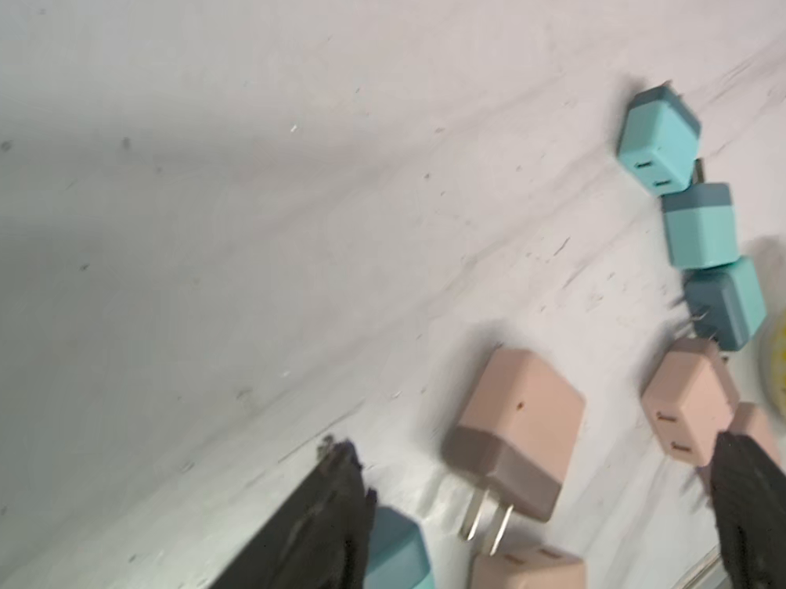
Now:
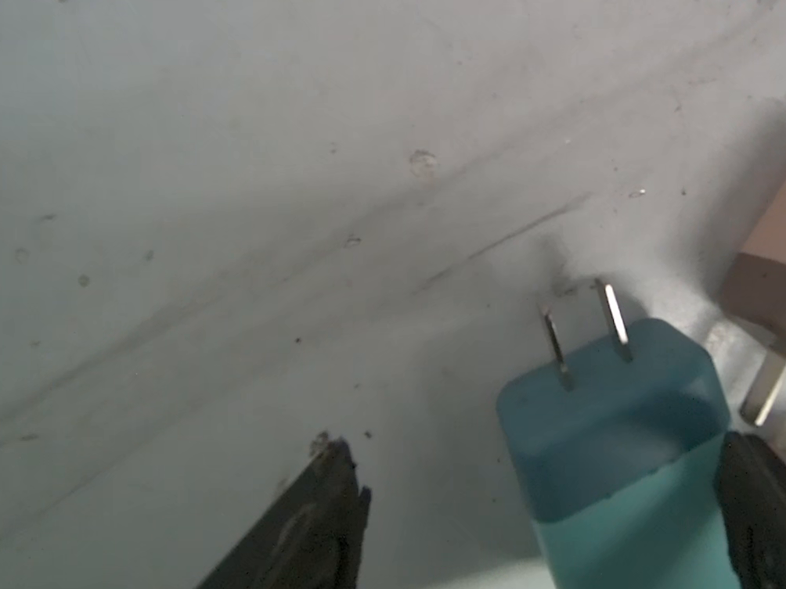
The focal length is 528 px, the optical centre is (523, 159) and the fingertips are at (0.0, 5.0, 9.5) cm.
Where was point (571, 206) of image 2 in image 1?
[350, 412]
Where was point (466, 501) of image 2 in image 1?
out of view
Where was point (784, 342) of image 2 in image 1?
[483, 480]
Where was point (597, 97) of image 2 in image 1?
[370, 335]
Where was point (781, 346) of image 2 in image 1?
[482, 483]
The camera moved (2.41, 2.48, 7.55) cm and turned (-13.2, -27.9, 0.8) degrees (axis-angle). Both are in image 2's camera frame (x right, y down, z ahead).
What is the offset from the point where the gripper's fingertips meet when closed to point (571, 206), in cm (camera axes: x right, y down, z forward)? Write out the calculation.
In image 1: (350, 412)
Lens distortion: small, but non-square pixels can throw off triangulation
Estimated depth: about 11.3 cm
Right of the camera = (x - centre x) * depth / focal length = (571 - 523) * 11.3 / 528 = 1.0 cm
Down from the camera = (y - centre y) * depth / focal length = (206 - 159) * 11.3 / 528 = 1.0 cm
From the fingertips = (right, down, depth) - fingertips = (1.0, 1.0, 11.3) - (0.0, 5.0, 9.5) = (1.0, -4.0, 1.8) cm
Is that point where the fingertips would close? no
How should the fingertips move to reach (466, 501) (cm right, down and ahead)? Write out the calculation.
In image 1: out of view, so can't triangulate
Estimated depth: about 11.2 cm
Right of the camera: about -1.2 cm
Down from the camera: about 6.8 cm
From the fingertips = (right, down, depth) - fingertips = (-1.2, 6.8, 11.2) - (0.0, 5.0, 9.5) = (-1.2, 1.8, 1.7) cm
Is that point where the fingertips would close? no
